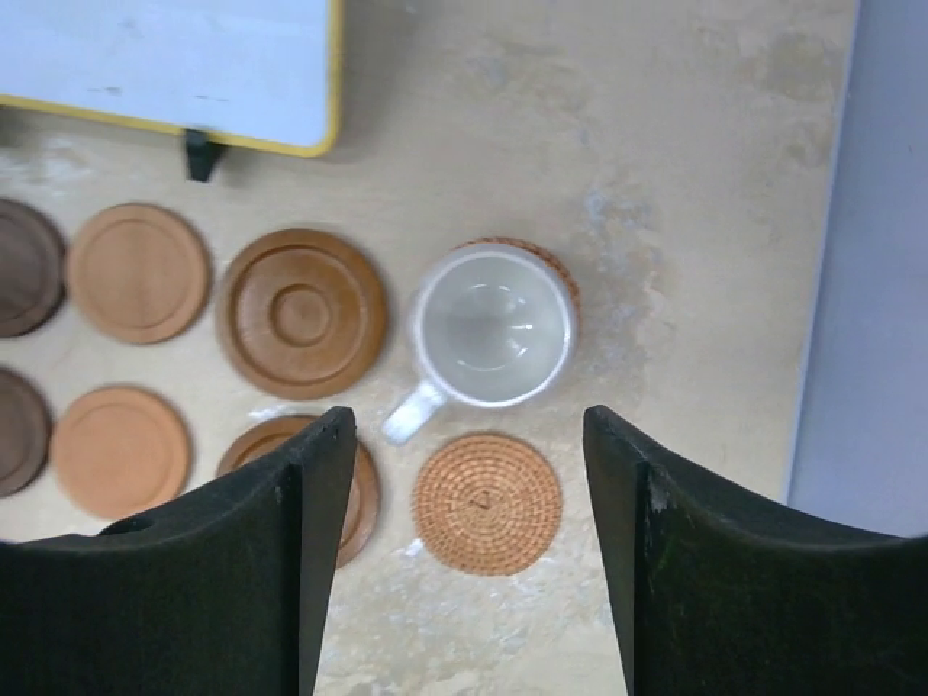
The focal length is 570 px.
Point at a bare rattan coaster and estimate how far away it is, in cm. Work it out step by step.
Position in the image: (487, 503)
Opposite edges: (413, 504), (561, 504)
Apparent size = 561 − 413 = 148 px
Physical size ≈ 9.9 cm
Distance from the camera = focal length × physical size / apparent size = 570 × 9.9 / 148 = 38.1 cm
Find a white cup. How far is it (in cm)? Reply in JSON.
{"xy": [495, 312], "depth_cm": 36.6}
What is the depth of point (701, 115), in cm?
37.0
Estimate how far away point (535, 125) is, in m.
0.368
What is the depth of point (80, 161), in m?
0.362
